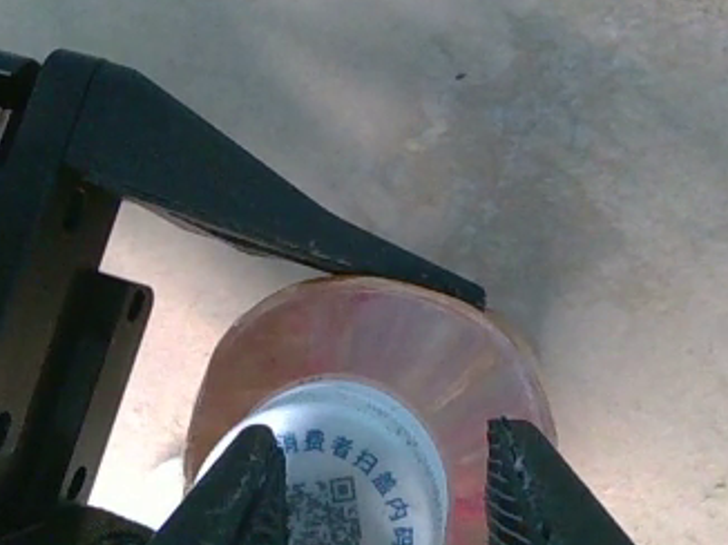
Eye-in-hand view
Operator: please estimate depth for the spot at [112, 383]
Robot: Along the camera's viewing axis, the spot at [112, 383] is 19.7 cm out.
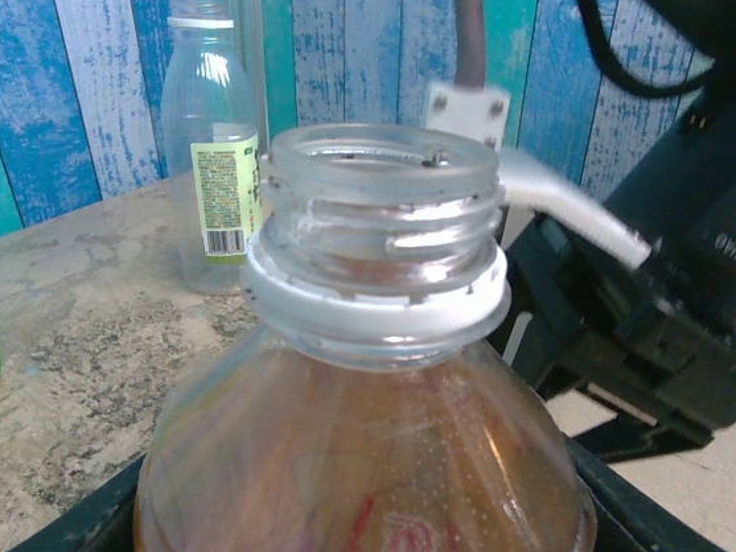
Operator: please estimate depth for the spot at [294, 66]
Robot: Along the camera's viewing axis, the spot at [294, 66] is 73.8 cm out.
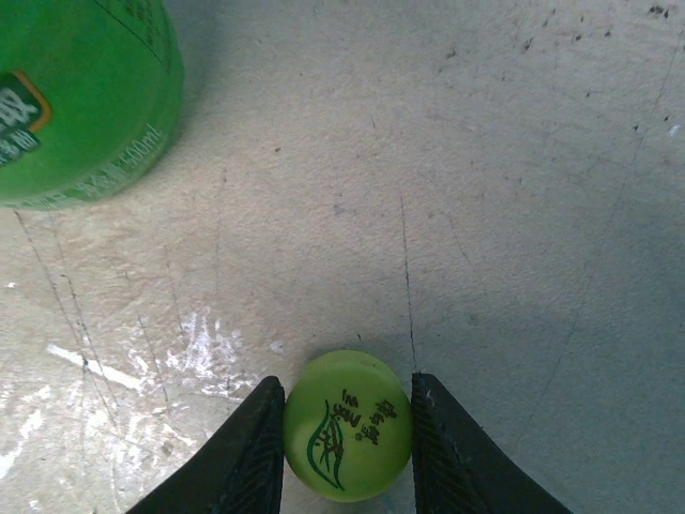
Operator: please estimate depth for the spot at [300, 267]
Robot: Along the camera's viewing axis, the spot at [300, 267] is 10.8 cm out.
